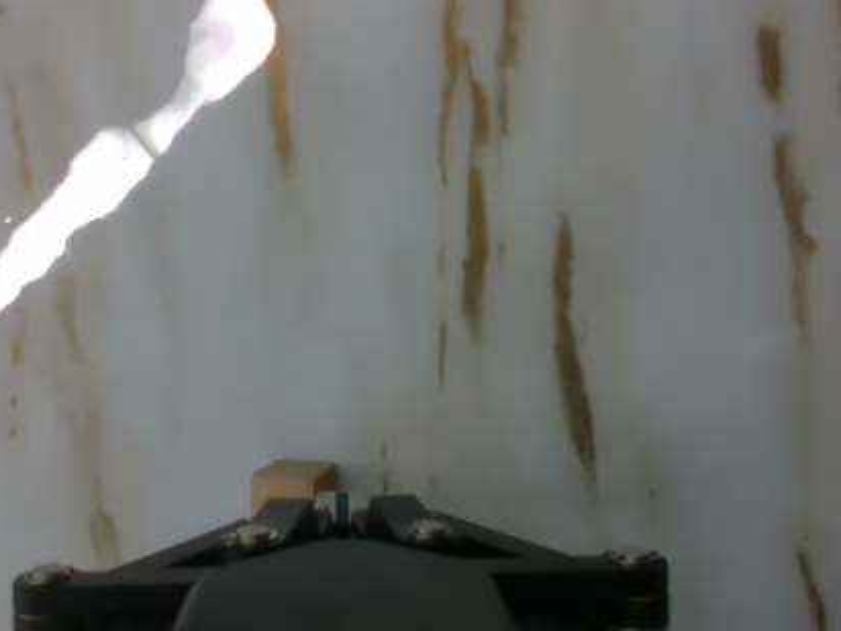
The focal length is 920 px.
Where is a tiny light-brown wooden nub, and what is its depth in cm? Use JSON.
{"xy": [290, 478], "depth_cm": 26.3}
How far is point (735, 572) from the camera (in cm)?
24.2
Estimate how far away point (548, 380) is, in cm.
25.7
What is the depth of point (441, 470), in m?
0.27
